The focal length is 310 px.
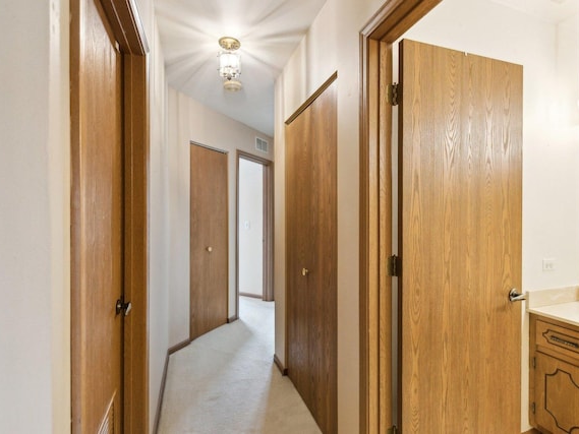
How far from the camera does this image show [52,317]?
549mm

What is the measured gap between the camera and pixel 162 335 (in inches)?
96.1

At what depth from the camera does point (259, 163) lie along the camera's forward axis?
15.1ft

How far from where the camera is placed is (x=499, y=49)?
5.92ft

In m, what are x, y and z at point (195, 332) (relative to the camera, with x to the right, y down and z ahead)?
(-1.03, 1.29, 3.47)

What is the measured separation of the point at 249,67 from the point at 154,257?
177 centimetres

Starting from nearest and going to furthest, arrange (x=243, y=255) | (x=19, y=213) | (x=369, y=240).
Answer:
(x=19, y=213) → (x=369, y=240) → (x=243, y=255)

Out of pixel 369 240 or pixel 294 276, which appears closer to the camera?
pixel 369 240

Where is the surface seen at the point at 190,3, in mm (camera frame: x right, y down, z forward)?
(-587, -1278, 1872)

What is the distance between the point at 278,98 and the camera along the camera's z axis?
9.32 feet

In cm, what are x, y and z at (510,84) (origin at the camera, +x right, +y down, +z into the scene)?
(115, -69, 159)

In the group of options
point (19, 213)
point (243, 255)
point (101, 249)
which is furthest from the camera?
point (243, 255)

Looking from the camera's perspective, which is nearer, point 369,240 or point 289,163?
point 369,240

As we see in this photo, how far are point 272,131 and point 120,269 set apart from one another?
3.51 m

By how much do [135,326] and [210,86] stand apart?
7.82 feet

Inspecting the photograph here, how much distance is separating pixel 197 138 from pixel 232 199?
899 mm

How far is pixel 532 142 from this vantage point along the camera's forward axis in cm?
186

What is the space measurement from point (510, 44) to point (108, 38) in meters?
2.14

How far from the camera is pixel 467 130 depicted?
58.2 inches

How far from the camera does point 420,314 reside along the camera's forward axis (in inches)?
55.2

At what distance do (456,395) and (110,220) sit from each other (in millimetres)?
1734

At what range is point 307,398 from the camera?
2183 mm

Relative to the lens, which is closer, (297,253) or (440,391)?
(440,391)
